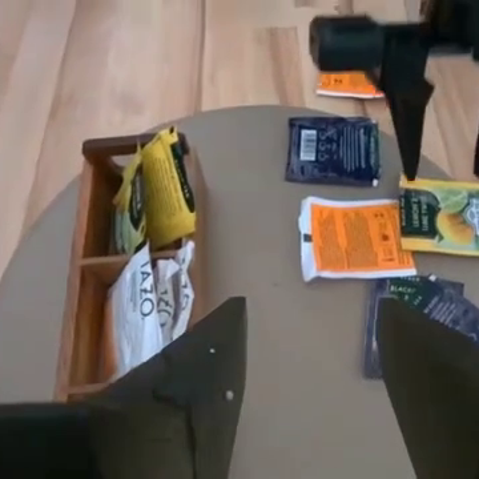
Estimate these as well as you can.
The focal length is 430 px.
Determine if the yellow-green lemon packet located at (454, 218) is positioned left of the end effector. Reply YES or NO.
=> NO.
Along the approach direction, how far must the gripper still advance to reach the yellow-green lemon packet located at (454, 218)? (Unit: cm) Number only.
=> 21.1
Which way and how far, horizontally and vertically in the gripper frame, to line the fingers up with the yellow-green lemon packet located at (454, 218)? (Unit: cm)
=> right: 12.3 / down: 4.1
